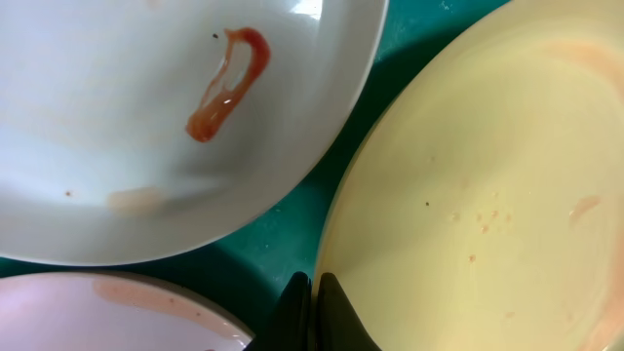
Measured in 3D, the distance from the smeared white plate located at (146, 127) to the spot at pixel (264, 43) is 5cm.
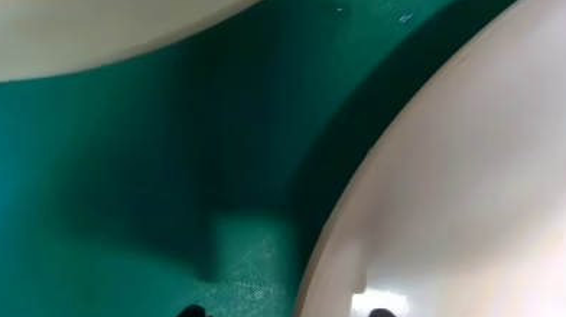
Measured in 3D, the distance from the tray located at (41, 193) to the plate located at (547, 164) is 11cm.
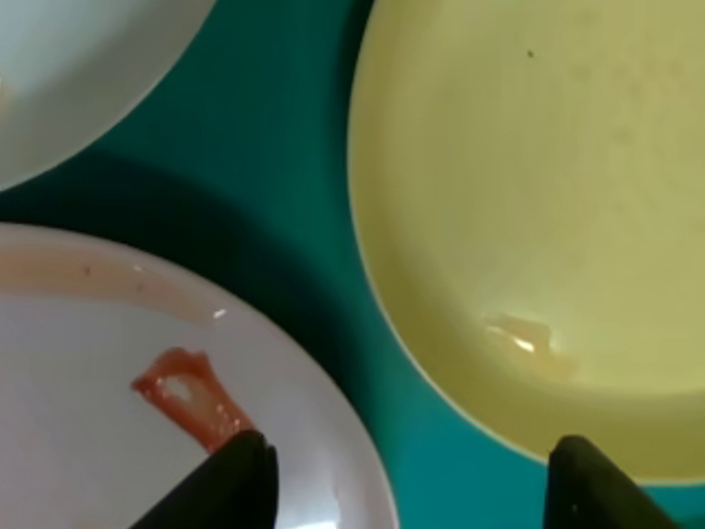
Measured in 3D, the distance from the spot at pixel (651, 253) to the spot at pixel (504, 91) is 6cm.
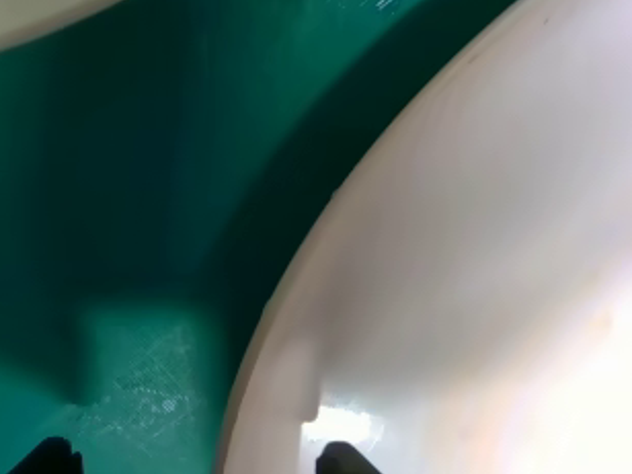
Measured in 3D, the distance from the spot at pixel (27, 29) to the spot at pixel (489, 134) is 6cm.
